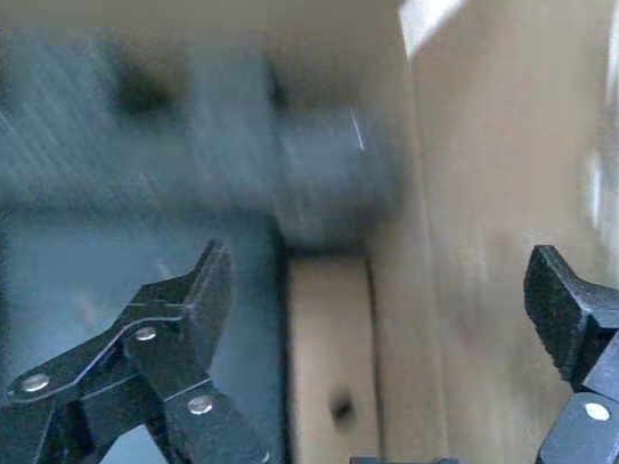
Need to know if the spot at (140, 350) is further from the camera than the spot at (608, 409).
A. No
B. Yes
B.

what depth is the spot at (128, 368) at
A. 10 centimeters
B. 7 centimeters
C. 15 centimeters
A.

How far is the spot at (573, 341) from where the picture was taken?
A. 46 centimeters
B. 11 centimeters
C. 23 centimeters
B.

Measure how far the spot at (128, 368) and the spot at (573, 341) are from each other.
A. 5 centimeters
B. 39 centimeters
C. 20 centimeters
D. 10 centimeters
D.

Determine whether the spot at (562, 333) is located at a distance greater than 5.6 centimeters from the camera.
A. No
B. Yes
B.

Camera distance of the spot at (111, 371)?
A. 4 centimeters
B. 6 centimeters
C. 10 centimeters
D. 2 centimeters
C.

